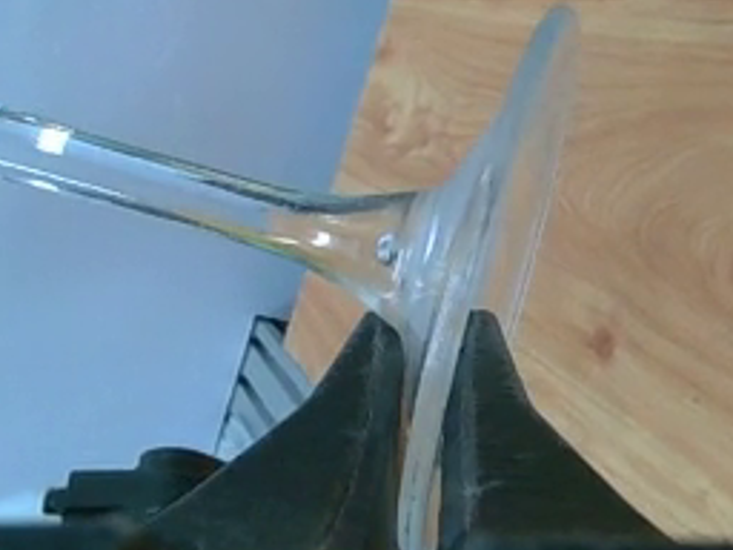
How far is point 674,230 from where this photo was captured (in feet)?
1.303

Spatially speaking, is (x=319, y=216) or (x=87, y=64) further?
(x=87, y=64)

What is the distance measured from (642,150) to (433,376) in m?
0.324

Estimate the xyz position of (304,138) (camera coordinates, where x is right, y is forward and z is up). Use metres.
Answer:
(-0.042, 0.790, 0.096)

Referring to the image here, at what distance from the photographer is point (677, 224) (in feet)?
1.300

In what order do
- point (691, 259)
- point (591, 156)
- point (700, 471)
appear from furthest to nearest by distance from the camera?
point (591, 156), point (691, 259), point (700, 471)

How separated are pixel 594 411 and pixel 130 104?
1.427ft

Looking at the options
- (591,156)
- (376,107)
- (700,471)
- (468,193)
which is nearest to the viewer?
(468,193)

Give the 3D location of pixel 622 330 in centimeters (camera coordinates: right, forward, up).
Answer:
(9.6, 41.3, -2.1)

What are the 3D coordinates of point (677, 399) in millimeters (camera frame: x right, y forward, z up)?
(107, 377, -43)

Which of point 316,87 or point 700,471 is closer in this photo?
point 700,471

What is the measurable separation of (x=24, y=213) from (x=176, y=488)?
1.103ft

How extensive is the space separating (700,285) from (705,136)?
0.055m

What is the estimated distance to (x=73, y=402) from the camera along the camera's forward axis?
0.787 meters

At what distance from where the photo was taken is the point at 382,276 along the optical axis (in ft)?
0.444

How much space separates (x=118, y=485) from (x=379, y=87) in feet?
1.070

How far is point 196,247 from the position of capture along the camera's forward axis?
786 mm

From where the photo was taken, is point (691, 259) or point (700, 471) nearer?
point (700, 471)

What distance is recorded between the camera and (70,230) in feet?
2.474

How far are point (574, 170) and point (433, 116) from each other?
161 mm

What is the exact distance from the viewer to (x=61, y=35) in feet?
2.354

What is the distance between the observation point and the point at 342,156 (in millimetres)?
733

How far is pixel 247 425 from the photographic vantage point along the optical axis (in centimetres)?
78.4
